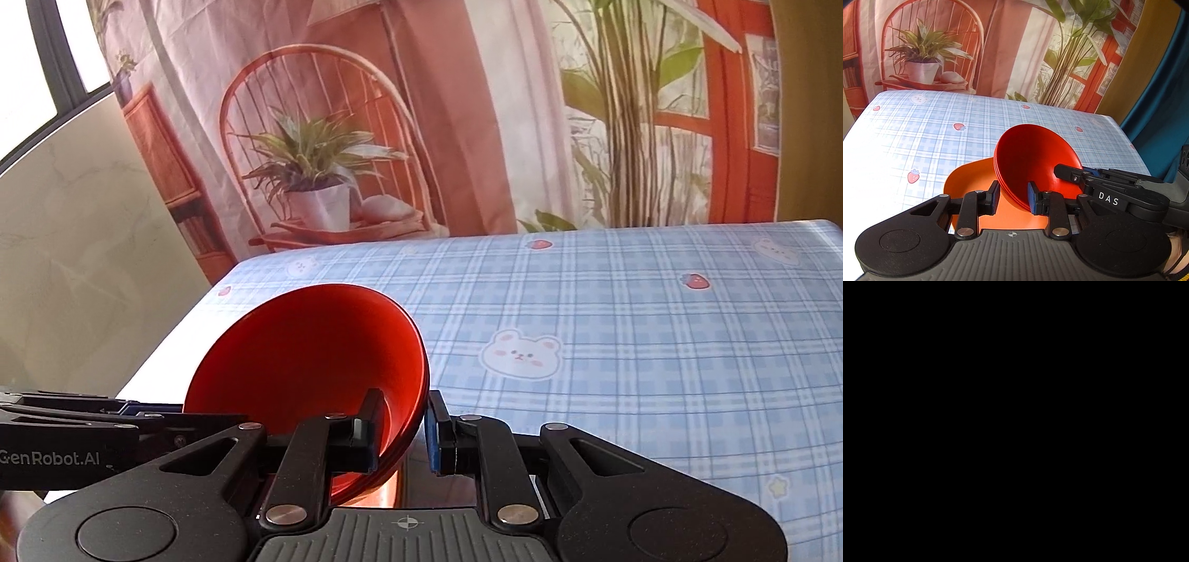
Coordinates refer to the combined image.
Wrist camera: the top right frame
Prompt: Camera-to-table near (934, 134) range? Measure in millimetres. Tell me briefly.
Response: Maybe 330 mm.

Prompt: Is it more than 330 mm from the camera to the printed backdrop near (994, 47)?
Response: Yes

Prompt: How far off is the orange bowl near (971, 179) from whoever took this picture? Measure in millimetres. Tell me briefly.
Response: 261 mm or so.

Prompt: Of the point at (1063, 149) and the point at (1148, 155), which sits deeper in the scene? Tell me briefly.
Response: The point at (1148, 155), it's more distant.

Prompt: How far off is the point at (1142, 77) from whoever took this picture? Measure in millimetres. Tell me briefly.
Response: It's roughly 537 mm from the lens.

